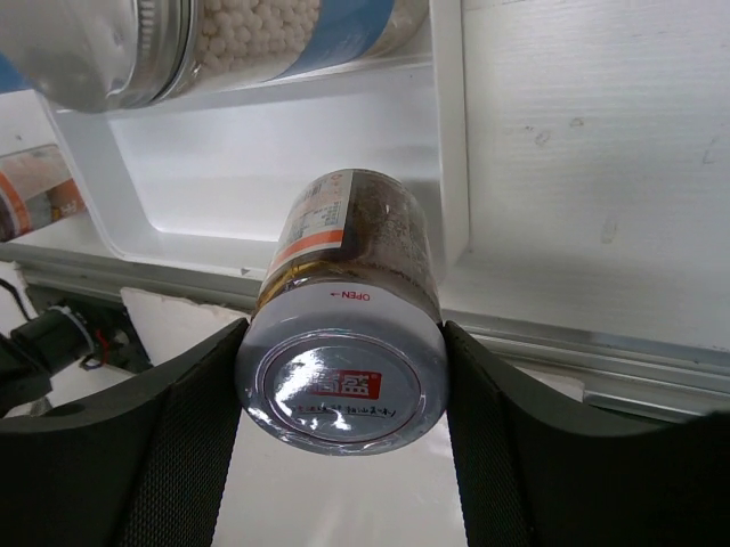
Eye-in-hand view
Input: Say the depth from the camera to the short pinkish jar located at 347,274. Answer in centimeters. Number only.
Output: 12.1
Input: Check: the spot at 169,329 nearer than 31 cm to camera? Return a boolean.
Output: False
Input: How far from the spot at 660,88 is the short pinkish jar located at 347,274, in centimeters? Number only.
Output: 14.8
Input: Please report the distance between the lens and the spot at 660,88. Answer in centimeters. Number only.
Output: 17.1
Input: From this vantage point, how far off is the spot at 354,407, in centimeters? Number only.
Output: 12.0
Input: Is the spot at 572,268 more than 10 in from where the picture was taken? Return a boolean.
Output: False
